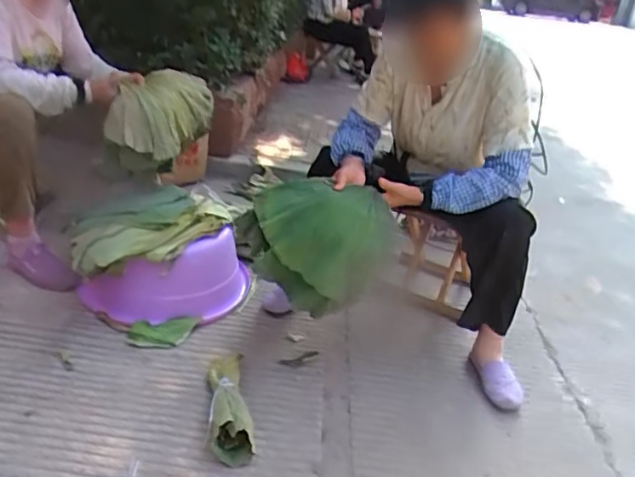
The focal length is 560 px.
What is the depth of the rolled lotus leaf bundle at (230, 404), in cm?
114.0
